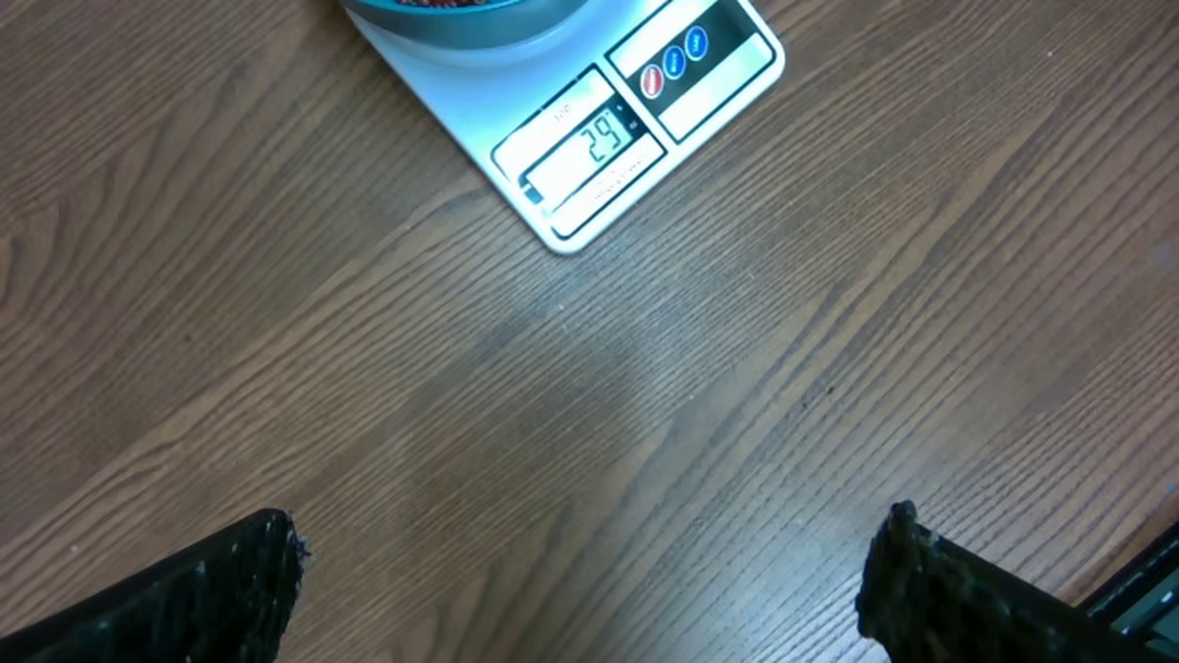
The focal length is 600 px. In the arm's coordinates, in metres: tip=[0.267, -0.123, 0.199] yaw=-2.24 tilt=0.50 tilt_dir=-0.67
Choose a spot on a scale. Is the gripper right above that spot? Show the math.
Scale: at (634, 120)
Where the gripper would land: (588, 419)
Gap right in the picture ≈ 0.020 m
Gap up in the picture ≈ 0.145 m
Picture right, in the arm's axes = (cos(yaw), sin(yaw)) = (cos(-2.24), sin(-2.24)) = (-0.620, -0.784)
Picture up, in the arm's axes = (-sin(yaw), cos(yaw)) = (0.784, -0.620)
Move = gap right · picture right + gap up · picture up = 0.020 · (-0.620, -0.784) + 0.145 · (0.784, -0.620) = (0.101, -0.106) m
Goal = tip + move = (0.267, -0.123) + (0.101, -0.106) = (0.368, -0.229) m
Length of the move = √(0.101² + (-0.106)²) = 0.146 m
Lined up (within 0.02 m)? 0.146 ≥ 0.02, so no
